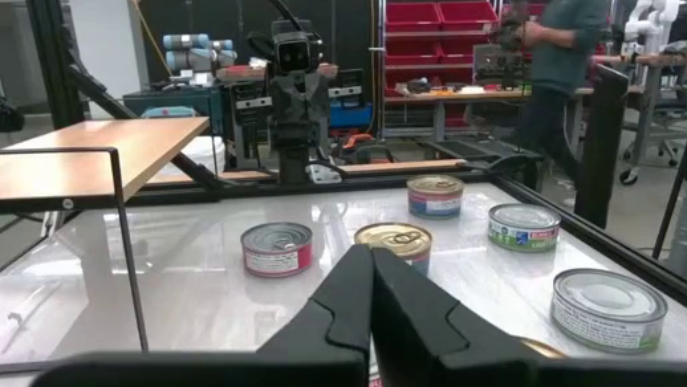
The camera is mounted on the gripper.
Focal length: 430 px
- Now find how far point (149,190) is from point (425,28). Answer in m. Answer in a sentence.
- Between point (425,28) and point (149,190), the distance is 4.168 meters.
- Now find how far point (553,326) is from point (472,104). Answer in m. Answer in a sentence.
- Between point (472,104) and point (553,326), the distance is 3.346 meters.
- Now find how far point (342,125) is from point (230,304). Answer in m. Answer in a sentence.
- Between point (230,304) and point (342,125), the distance is 4.193 meters.
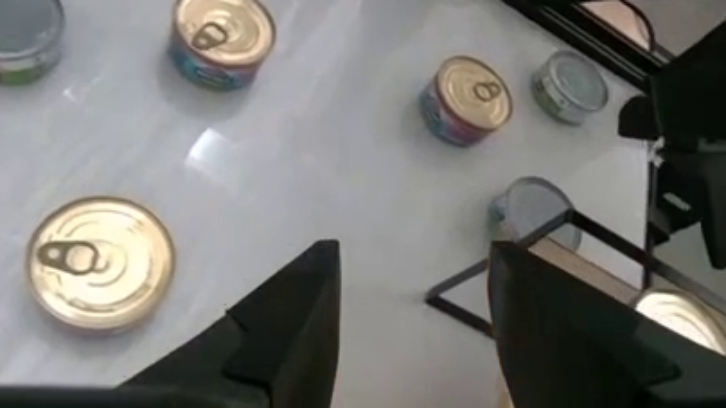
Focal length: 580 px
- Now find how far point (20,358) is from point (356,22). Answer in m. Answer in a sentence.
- Between point (356,22) and point (20,358), the distance is 0.431 meters.
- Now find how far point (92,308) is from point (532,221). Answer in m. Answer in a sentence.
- Between point (532,221) and point (92,308), the distance is 0.379 meters.
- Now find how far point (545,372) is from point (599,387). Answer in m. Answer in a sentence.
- Between point (599,387) and point (545,372), the distance is 0.015 meters.
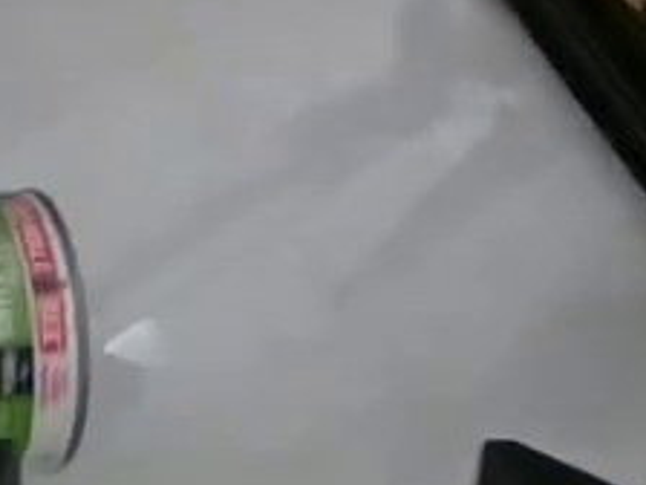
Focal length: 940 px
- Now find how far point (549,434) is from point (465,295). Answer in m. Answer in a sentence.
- Between point (465,295) and point (549,434), the distance is 0.072 meters.
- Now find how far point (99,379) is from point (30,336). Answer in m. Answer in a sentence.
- Between point (30,336) and point (99,379), the distance is 0.099 meters.
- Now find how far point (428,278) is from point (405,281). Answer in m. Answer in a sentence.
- Between point (405,281) and point (428,278), the distance is 0.014 meters.
